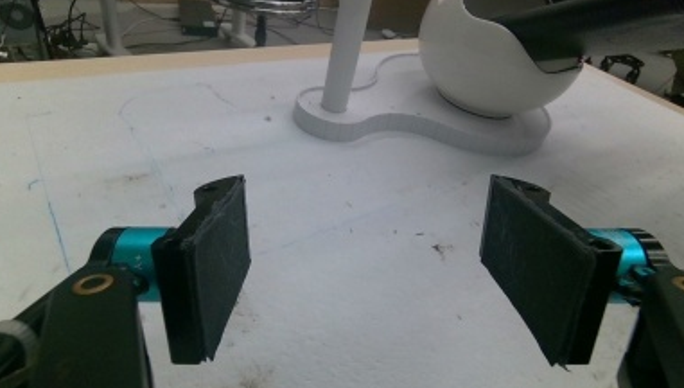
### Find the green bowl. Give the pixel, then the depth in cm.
Not in frame.

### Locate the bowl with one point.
[482, 65]

